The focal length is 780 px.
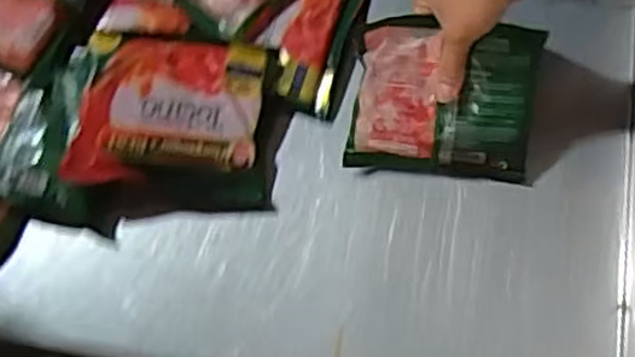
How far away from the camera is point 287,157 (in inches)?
26.00

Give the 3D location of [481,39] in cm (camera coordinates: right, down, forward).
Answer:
(12.2, -10.4, 56.6)

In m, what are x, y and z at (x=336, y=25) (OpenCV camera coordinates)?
(0.017, -0.136, 0.686)

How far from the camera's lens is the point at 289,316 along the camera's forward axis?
0.641 meters

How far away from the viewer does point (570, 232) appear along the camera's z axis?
2.034 feet

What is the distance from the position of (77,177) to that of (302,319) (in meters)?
0.203

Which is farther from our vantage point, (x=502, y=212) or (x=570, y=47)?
(x=570, y=47)

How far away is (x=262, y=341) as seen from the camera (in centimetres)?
63.9

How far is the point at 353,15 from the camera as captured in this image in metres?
0.693

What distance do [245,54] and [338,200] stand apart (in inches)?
5.64

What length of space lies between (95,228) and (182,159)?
0.297 ft

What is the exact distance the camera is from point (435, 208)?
0.641 meters

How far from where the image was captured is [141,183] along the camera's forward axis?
24.86 inches

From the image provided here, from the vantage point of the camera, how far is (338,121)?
0.653 metres

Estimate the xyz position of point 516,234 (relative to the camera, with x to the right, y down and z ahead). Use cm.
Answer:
(16.4, 4.7, 62.9)

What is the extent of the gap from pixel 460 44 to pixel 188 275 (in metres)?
0.284

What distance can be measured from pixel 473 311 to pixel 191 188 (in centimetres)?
24.4

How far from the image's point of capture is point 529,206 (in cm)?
62.9

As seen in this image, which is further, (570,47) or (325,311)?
(570,47)

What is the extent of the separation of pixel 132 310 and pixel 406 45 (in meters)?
0.296
